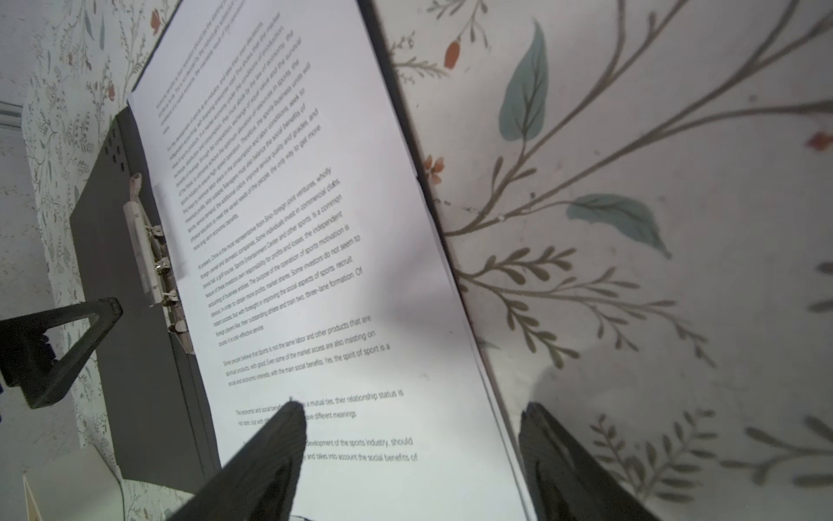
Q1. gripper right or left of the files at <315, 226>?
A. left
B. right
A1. B

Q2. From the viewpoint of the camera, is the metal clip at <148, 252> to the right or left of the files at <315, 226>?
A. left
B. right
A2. A

